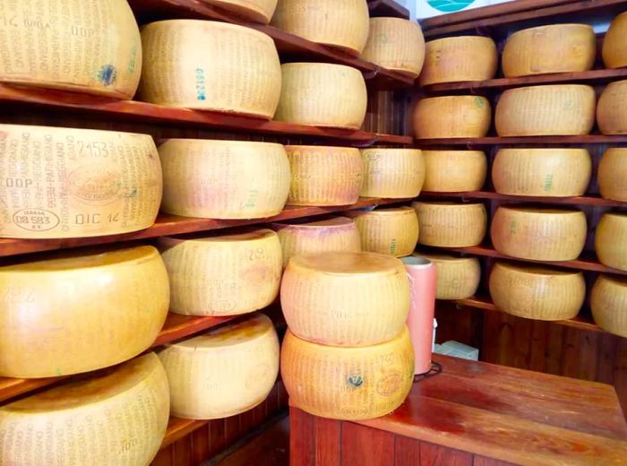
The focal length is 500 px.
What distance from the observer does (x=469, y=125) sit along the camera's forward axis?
2508 mm

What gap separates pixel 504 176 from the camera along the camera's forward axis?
2.42 metres

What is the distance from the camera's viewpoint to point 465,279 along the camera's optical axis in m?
2.62

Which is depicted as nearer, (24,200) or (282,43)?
(24,200)

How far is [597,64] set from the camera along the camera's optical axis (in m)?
2.48

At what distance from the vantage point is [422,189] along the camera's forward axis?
2.61 meters

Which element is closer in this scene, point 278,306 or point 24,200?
point 24,200

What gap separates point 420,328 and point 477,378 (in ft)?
0.90

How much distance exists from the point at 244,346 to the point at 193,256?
1.01ft

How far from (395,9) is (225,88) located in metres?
1.32

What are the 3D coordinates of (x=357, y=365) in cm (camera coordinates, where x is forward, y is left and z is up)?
(144, -13, -38)

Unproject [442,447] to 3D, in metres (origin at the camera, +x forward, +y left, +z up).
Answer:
(1.44, -0.37, -0.62)

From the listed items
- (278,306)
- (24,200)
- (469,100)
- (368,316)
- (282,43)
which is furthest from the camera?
(469,100)

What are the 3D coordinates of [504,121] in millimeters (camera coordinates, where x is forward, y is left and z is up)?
(2422, -932, 543)

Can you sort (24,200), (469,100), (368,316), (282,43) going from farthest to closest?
(469,100) → (282,43) → (368,316) → (24,200)

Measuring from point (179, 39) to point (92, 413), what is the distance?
96 cm

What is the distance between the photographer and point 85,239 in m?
1.12

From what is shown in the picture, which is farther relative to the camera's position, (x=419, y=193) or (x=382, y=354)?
(x=419, y=193)

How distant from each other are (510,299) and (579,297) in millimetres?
314

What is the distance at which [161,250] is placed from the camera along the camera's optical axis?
4.89 feet

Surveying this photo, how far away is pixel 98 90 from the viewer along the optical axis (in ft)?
3.59

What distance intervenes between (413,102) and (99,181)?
2.24 metres

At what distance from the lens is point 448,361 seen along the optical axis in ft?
6.36
